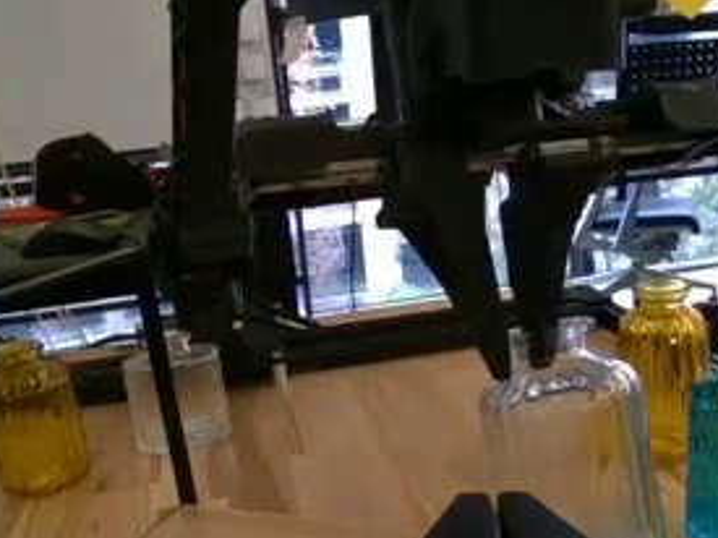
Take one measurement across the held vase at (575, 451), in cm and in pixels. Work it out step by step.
True span ≈ 5.7 cm
Endpoints: (492, 464), (647, 441)
Span in the image = √((647 - 492)² + (464 - 441)²) = 157 px
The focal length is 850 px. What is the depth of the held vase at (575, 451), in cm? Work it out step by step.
Distance from the camera = focal length × true span / span in the image = 850 × 5.7 / 157 = 30.9 cm
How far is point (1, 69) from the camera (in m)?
2.974
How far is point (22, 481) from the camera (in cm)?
56.8
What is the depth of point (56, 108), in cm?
305.3
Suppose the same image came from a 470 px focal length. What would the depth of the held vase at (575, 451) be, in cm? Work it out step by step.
Distance from the camera = focal length × true span / span in the image = 470 × 5.7 / 157 = 17.1 cm
